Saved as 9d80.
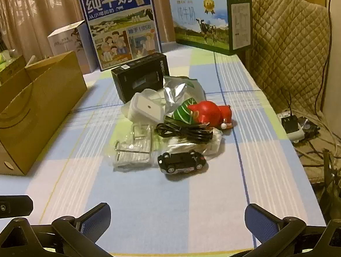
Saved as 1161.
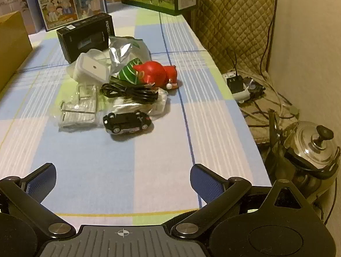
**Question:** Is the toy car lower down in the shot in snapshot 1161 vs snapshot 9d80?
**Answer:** No.

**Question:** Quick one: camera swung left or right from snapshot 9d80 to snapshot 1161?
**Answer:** Right.

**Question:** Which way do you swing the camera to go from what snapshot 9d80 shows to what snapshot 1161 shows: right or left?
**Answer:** Right.

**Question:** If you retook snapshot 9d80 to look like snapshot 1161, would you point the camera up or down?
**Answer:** Down.

